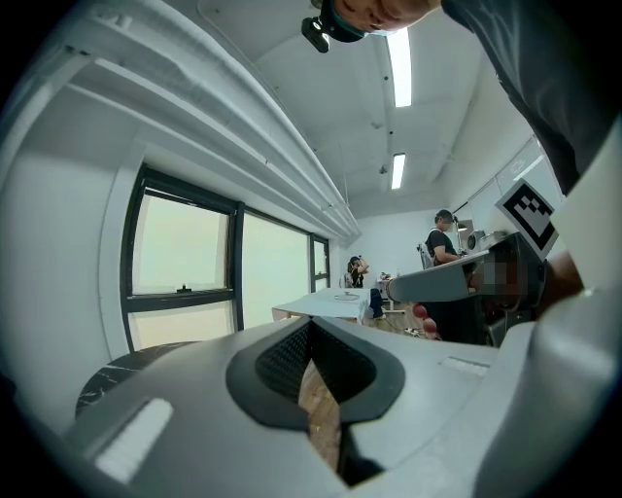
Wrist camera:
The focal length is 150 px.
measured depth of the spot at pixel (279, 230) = 207 centimetres
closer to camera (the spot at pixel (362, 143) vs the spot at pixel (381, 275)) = the spot at pixel (362, 143)
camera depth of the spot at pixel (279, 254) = 201 centimetres
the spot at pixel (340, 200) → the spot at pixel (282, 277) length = 135 centimetres
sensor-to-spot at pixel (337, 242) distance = 361 centimetres
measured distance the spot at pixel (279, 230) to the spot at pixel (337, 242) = 192 centimetres
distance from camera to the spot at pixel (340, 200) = 195 centimetres
